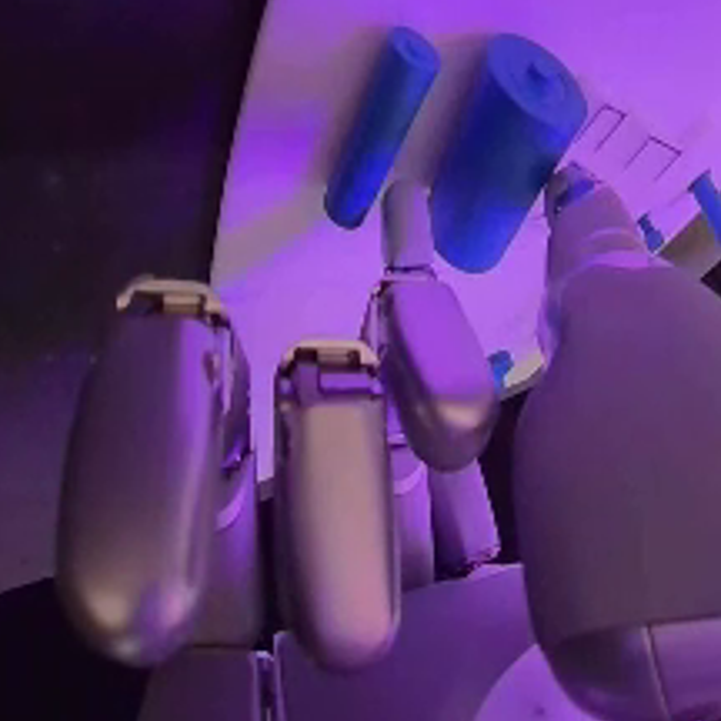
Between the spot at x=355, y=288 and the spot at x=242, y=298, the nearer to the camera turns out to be the spot at x=242, y=298.
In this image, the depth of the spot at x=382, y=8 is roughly 9.6 cm.
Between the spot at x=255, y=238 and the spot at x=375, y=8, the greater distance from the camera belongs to the spot at x=255, y=238.
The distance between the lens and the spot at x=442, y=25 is 10.4 cm.
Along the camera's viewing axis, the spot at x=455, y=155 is 12.6 cm out.
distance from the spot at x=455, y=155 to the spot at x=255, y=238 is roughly 6.8 cm
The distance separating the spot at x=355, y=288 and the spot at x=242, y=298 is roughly 5.1 cm.
